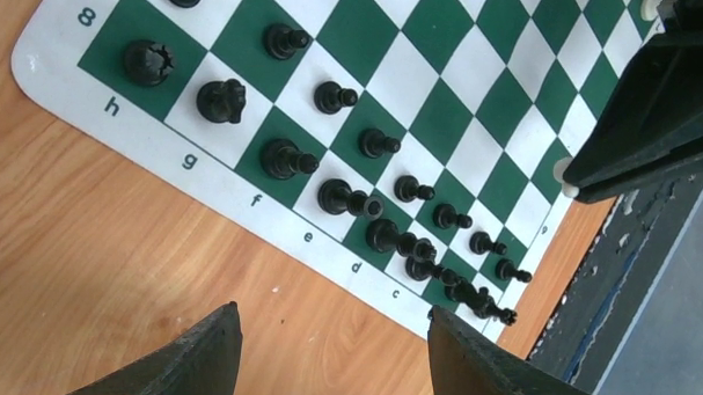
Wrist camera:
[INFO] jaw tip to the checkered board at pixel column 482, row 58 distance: 8.6 inches
